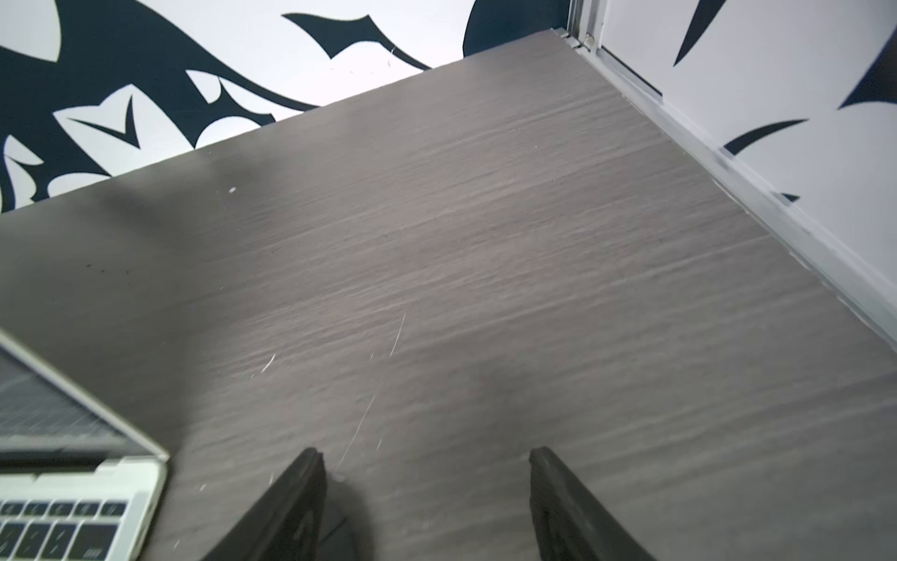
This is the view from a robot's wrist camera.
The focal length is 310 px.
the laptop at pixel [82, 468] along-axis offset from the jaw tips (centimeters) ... 6.0
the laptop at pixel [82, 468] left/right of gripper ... left
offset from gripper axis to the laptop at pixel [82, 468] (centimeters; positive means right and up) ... [-21.5, -9.2]
